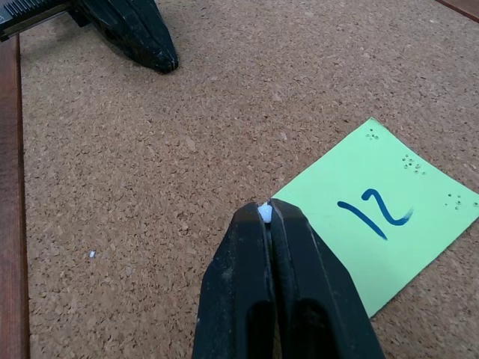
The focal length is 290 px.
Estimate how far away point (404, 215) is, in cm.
10.6
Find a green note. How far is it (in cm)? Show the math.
Pixel: (431, 209)
Endpoints: (335, 146), (429, 262)
Size in the image = sqrt((429 - 335)^2 + (262 - 146)^2) = 149 px
Actual size ≈ 5.5 cm
Depth = focal length * actual size / size in the image = 290 * 5.5 / 149 = 10.7 cm
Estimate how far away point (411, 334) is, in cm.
8.5
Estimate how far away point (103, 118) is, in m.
0.140
